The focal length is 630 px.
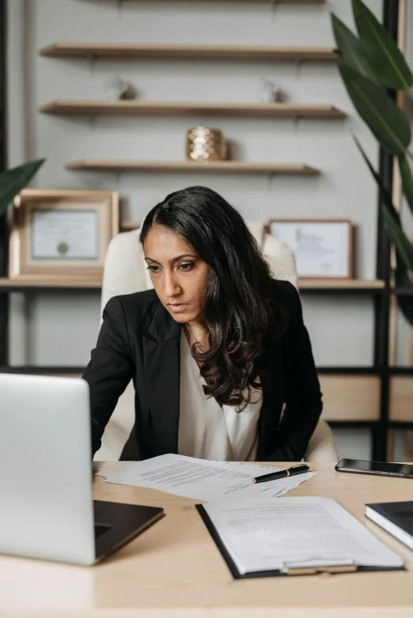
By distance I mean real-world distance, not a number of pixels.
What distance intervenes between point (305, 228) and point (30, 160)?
1225mm

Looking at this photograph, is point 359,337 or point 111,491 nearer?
point 111,491

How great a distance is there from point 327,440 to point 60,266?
62.5 inches

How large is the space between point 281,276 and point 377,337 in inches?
44.7

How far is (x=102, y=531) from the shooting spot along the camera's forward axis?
807 mm

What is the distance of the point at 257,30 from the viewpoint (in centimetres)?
271

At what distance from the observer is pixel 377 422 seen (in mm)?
2676

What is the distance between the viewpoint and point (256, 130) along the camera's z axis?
108 inches

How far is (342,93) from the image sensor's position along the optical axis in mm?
2742

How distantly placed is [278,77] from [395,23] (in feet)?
1.71

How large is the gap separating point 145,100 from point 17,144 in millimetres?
587

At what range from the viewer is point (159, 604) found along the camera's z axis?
0.63m

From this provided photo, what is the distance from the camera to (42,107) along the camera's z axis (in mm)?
2643

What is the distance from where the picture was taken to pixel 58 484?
0.69 m

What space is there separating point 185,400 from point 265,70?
1.79m

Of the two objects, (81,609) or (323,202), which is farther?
(323,202)

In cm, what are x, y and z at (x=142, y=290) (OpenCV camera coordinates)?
(-18, -5, 181)

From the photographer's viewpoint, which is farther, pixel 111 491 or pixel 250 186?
pixel 250 186

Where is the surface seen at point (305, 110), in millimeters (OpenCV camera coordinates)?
(403, -813, 2582)

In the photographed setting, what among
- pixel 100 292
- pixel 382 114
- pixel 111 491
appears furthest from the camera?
pixel 100 292

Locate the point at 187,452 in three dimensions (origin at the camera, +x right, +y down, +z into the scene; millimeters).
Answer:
(-44, 340, 1494)

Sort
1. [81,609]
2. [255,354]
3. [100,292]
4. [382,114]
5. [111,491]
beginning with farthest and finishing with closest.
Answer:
[100,292] > [382,114] > [255,354] > [111,491] > [81,609]

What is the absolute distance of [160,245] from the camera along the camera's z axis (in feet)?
4.42
